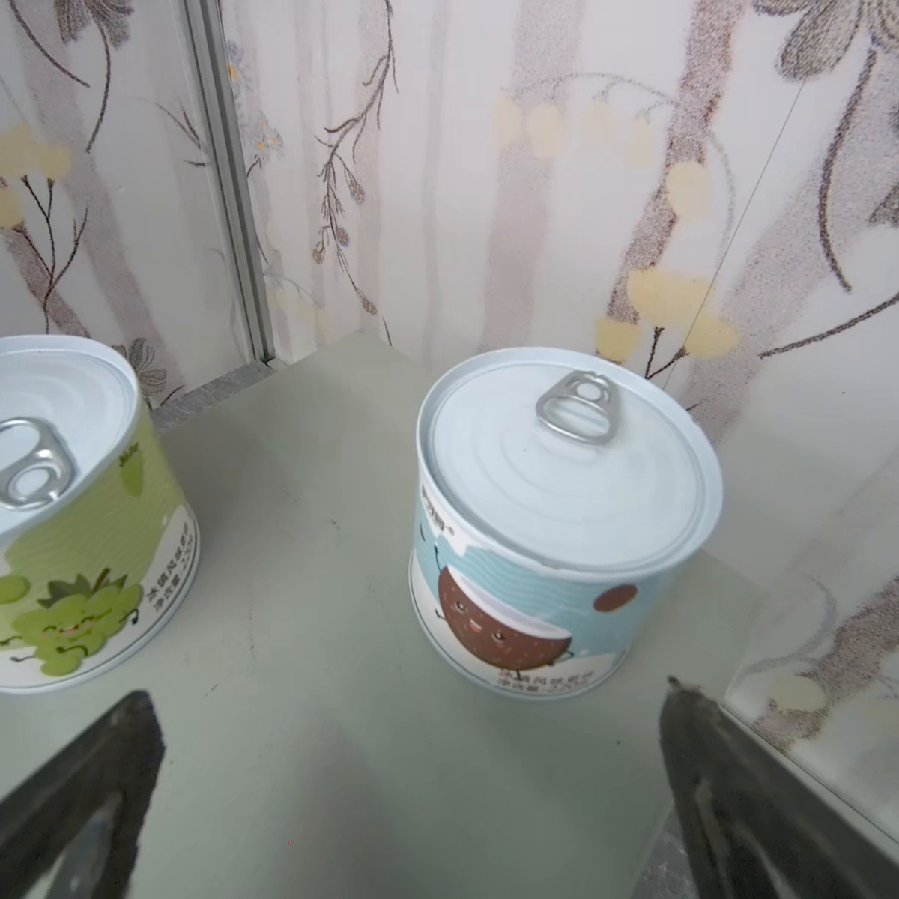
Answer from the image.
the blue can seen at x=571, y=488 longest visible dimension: 9.6cm.
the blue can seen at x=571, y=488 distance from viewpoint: 12.3cm.
